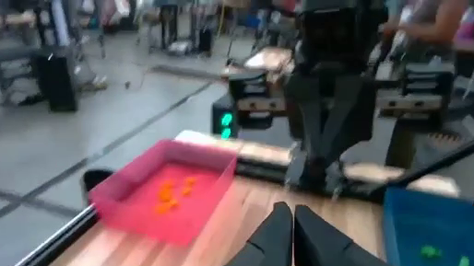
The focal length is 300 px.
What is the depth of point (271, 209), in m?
0.61
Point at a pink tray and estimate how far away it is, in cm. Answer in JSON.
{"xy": [124, 196], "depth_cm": 58.0}
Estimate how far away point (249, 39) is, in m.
5.68
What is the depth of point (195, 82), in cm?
441.3
